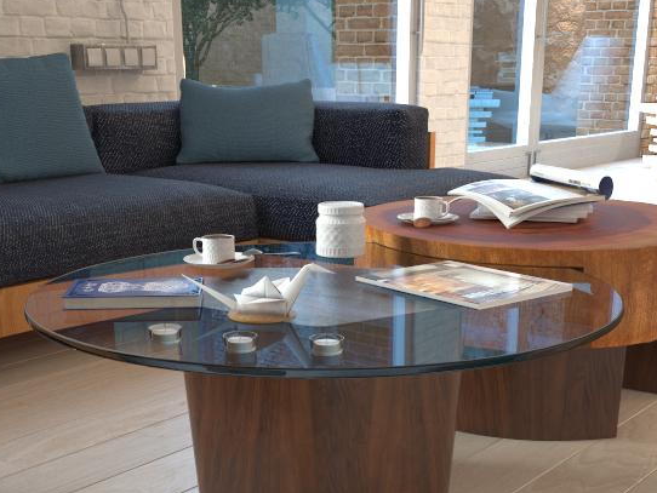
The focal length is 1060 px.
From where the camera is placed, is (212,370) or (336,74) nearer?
(212,370)

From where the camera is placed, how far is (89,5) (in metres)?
4.58

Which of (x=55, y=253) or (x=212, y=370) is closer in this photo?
(x=212, y=370)

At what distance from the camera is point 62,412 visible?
256cm

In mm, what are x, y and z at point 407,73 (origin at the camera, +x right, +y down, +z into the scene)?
(467, -989, 6526)

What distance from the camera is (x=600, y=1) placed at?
8596 millimetres

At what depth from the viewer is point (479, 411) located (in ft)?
7.81

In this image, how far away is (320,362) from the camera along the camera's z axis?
1.48 meters

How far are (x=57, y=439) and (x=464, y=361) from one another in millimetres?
1229

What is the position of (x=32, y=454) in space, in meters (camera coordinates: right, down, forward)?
(-0.65, 0.45, 2.27)

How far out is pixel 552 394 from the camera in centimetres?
233

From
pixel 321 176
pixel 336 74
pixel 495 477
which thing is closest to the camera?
pixel 495 477

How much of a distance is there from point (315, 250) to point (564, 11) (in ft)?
20.4

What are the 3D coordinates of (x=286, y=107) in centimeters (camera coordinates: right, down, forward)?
(-16, -53, 436)

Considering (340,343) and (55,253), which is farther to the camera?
(55,253)

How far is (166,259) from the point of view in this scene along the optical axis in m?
2.28

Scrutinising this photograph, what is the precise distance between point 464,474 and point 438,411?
1.11 feet

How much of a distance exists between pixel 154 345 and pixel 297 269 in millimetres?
632

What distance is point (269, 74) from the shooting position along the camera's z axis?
5.64m

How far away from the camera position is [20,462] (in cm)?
223

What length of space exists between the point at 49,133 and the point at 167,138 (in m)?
0.72

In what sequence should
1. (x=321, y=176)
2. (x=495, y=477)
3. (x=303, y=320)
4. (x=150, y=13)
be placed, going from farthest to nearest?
(x=150, y=13)
(x=321, y=176)
(x=495, y=477)
(x=303, y=320)

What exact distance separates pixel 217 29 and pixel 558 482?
12.1ft
